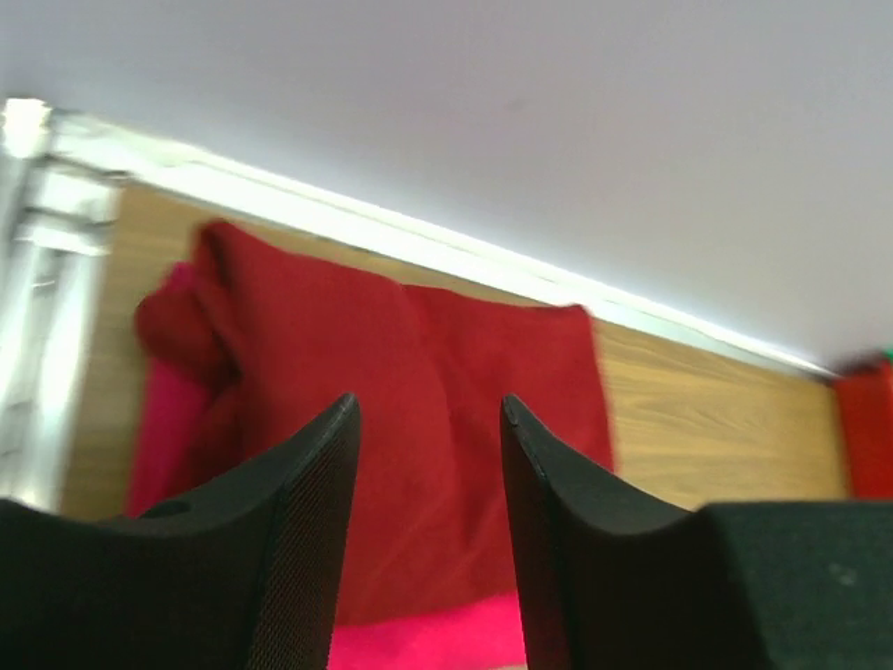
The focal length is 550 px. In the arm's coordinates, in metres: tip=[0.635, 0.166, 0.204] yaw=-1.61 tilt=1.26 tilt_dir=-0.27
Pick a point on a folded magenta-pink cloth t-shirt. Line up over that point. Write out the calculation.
Folded magenta-pink cloth t-shirt: at (158, 419)
Spot straight below the gripper: (238, 462)
Offset right in the picture ≈ -0.047 m
Offset up in the picture ≈ 0.012 m
Picture right, in the arm's axes = (cos(yaw), sin(yaw)) = (cos(-1.61), sin(-1.61)) = (-0.039, -0.999)
Picture up, in the arm's axes = (-sin(yaw), cos(yaw)) = (0.999, -0.039)
Move = offset right × picture right + offset up × picture up = -0.047 × (-0.039, -0.999) + 0.012 × (0.999, -0.039) = (0.014, 0.046) m
Goal = tip + move = (0.635, 0.166) + (0.014, 0.046) = (0.649, 0.212) m
Distance to move = √(0.014² + 0.046²) = 0.048 m
Lined up to begin with (within 0.02 m)? 0.048 ≥ 0.02, so no
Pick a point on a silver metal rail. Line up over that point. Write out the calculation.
Silver metal rail: at (42, 279)
Spot straight below the gripper: (238, 462)
Offset right in the picture ≈ -0.100 m
Offset up in the picture ≈ 0.078 m
Picture right, in the arm's axes = (cos(yaw), sin(yaw)) = (cos(-1.61), sin(-1.61)) = (-0.039, -0.999)
Picture up, in the arm's axes = (-sin(yaw), cos(yaw)) = (0.999, -0.039)
Move = offset right × picture right + offset up × picture up = -0.100 × (-0.039, -0.999) + 0.078 × (0.999, -0.039) = (0.082, 0.097) m
Goal = tip + move = (0.635, 0.166) + (0.082, 0.097) = (0.717, 0.263) m
Distance to move = √(0.082² + 0.097²) = 0.127 m
Lined up to begin with (within 0.02 m)? 0.127 ≥ 0.02, so no
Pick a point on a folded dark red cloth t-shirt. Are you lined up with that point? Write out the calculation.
Folded dark red cloth t-shirt: at (475, 349)
Spot straight below the gripper: (238, 462)
Offset right in the picture ≈ 0.111 m
Offset up in the picture ≈ 0.066 m
Picture right, in the arm's axes = (cos(yaw), sin(yaw)) = (cos(-1.61), sin(-1.61)) = (-0.039, -0.999)
Picture up, in the arm's axes = (-sin(yaw), cos(yaw)) = (0.999, -0.039)
Move = offset right × picture right + offset up × picture up = 0.111 × (-0.039, -0.999) + 0.066 × (0.999, -0.039) = (0.062, -0.113) m
Goal = tip + move = (0.635, 0.166) + (0.062, -0.113) = (0.697, 0.053) m
Distance to move = √(0.062² + (-0.113)²) = 0.129 m
Lined up (within 0.02 m)? 0.129 ≥ 0.02, so no
